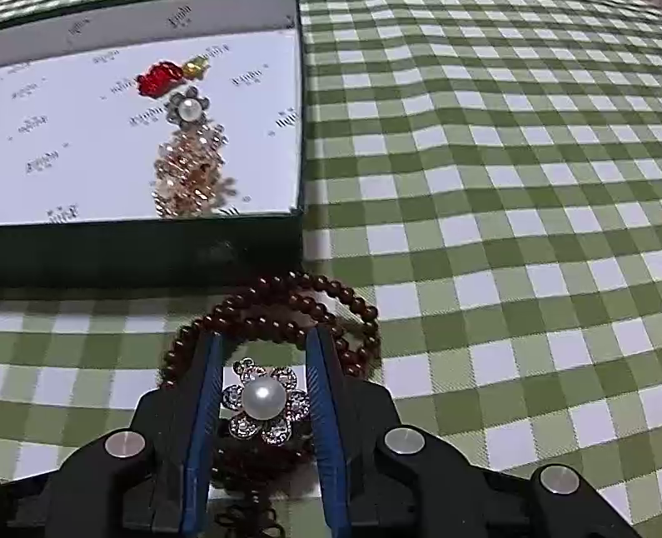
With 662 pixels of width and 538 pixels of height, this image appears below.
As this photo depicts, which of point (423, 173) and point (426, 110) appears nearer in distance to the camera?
point (423, 173)

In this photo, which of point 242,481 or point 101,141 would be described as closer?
point 242,481

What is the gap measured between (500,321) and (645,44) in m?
0.301

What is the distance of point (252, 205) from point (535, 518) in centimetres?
16.0

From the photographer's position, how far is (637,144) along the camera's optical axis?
23.2 centimetres

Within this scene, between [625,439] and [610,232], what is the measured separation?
91 millimetres

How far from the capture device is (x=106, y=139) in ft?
0.763

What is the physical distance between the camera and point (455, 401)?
0.151 m

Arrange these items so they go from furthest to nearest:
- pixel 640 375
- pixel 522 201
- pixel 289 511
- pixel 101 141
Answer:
1. pixel 101 141
2. pixel 522 201
3. pixel 640 375
4. pixel 289 511

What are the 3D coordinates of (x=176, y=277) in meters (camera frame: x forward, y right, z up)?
(0.172, -0.053, -0.003)

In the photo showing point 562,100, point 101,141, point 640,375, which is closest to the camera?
point 640,375

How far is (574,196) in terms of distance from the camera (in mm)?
207

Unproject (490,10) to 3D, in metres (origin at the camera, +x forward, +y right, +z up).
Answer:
(0.332, 0.124, 0.187)

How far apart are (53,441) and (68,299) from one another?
0.058 m

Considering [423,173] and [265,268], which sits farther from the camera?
[423,173]

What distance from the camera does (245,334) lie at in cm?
16.4

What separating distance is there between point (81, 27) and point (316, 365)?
302 mm

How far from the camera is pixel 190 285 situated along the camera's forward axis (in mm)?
176

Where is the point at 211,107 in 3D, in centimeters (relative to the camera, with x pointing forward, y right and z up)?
(24.6, -6.0, 8.2)

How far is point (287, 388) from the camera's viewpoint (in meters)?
0.126

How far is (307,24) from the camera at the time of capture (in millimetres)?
314

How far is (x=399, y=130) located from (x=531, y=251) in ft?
0.290

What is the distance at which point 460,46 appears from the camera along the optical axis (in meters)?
0.292
